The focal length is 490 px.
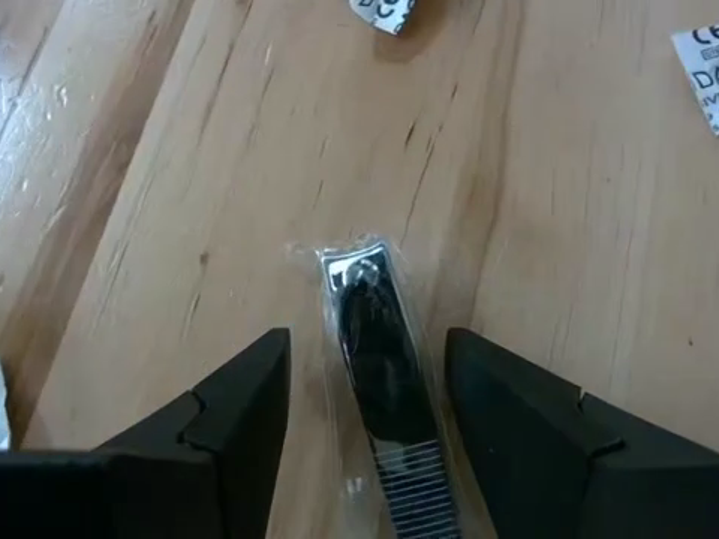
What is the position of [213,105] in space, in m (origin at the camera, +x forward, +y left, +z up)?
(0.132, 0.041, 0.045)

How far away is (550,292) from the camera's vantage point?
0.113 m

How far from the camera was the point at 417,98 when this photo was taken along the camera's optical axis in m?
0.128

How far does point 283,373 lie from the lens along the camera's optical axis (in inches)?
3.88

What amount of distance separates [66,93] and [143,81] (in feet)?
0.079

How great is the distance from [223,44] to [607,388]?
132 millimetres

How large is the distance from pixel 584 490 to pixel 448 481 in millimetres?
46

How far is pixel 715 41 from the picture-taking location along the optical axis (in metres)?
0.126

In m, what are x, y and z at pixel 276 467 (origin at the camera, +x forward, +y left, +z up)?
(0.096, 0.017, -0.040)

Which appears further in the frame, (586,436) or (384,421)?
(384,421)

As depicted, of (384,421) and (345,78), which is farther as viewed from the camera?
(345,78)

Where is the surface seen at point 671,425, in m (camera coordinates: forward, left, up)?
(0.105, -0.065, -0.033)

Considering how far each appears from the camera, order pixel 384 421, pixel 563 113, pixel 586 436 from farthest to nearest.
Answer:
pixel 563 113 > pixel 384 421 > pixel 586 436

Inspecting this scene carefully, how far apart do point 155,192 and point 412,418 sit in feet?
0.286

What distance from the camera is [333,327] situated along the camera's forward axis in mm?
114

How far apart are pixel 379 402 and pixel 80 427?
73mm

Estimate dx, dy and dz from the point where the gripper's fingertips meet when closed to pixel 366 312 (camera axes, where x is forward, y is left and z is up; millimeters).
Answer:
(-1, 0, 10)

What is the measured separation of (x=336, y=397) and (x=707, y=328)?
82 mm

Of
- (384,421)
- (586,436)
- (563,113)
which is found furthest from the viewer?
(563,113)

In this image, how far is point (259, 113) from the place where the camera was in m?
0.130

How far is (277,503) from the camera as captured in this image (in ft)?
0.344

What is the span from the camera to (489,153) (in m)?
0.123

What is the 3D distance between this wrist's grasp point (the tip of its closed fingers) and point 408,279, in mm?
21

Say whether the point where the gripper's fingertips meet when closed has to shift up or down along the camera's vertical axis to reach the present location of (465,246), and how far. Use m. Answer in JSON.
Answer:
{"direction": "up", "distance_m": 0.025}

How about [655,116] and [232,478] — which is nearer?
[232,478]

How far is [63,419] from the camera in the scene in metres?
0.112

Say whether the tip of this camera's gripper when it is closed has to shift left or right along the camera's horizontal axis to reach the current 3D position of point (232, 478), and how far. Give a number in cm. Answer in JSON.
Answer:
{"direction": "left", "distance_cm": 1.9}
